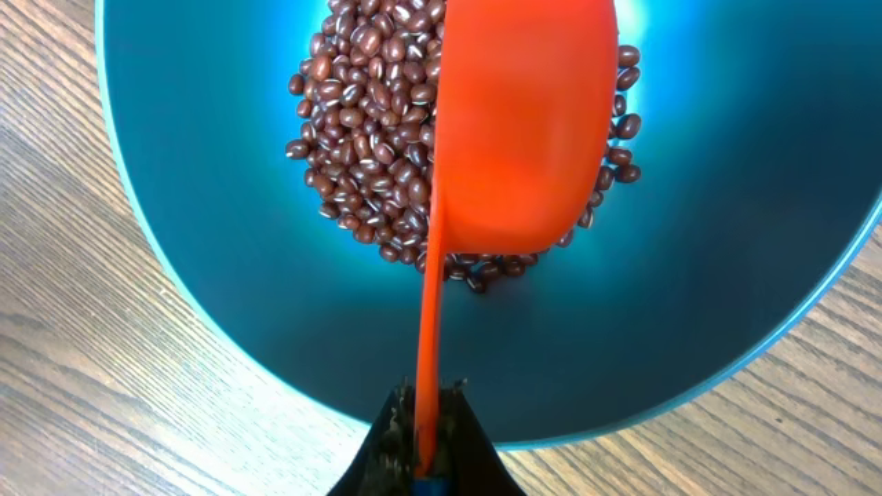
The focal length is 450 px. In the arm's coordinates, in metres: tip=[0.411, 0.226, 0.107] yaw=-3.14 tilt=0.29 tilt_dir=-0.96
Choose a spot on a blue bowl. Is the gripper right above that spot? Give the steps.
Blue bowl: at (596, 342)
Spot straight below the gripper: (460, 337)
Gap right in the picture ~ 0.037 m
Gap up in the picture ~ 0.004 m
Picture right, in the arm's axes = (cos(yaw), sin(yaw)) = (cos(-3.14), sin(-3.14)) = (-1.000, -0.002)
Picture up, in the arm's axes = (-sin(yaw), cos(yaw)) = (0.002, -1.000)
Move = gap right * picture right + gap up * picture up = 0.037 * (-1.000, -0.002) + 0.004 * (0.002, -1.000) = (-0.037, -0.004) m
New position = tip + move = (0.411, 0.226) + (-0.037, -0.004) = (0.374, 0.222) m
Distance to move = sqrt((-0.037)**2 + (-0.004)**2) = 0.037 m
Lined up (within 0.02 m)? 0.037 >= 0.02, so no
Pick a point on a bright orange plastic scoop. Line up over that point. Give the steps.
Bright orange plastic scoop: at (528, 62)
Spot straight below the gripper: (460, 337)
Gap right in the picture ~ 0.016 m
Gap up in the picture ~ 0.071 m
Picture right, in the arm's axes = (cos(yaw), sin(yaw)) = (cos(-3.14), sin(-3.14)) = (-1.000, -0.002)
Picture up, in the arm's axes = (-sin(yaw), cos(yaw)) = (0.002, -1.000)
Move = gap right * picture right + gap up * picture up = 0.016 * (-1.000, -0.002) + 0.071 * (0.002, -1.000) = (-0.016, -0.071) m
New position = tip + move = (0.411, 0.226) + (-0.016, -0.071) = (0.395, 0.155) m
Distance to move = sqrt((-0.016)**2 + (-0.071)**2) = 0.073 m
Lined up before moving (within 0.02 m)? 0.073 >= 0.02, so no
